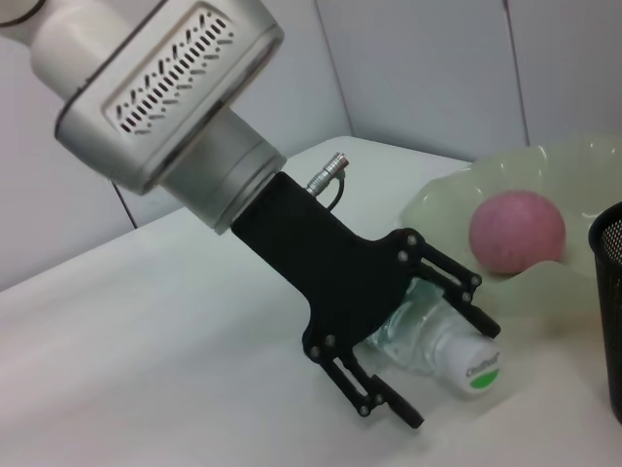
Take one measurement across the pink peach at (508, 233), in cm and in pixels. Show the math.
Real size ≈ 6.5 cm
Opposite edges: (471, 246), (561, 216)
Apparent size = √((561 - 471)² + (246 - 216)²) = 95 px
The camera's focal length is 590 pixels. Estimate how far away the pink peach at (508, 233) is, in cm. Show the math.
Distance from the camera = focal length × real size / apparent size = 590 × 6.5 / 95 = 40.4 cm
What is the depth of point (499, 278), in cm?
44.3
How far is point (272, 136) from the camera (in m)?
0.894
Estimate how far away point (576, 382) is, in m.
0.343
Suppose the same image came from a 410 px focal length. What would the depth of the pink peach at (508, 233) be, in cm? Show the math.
Distance from the camera = focal length × real size / apparent size = 410 × 6.5 / 95 = 28.1 cm
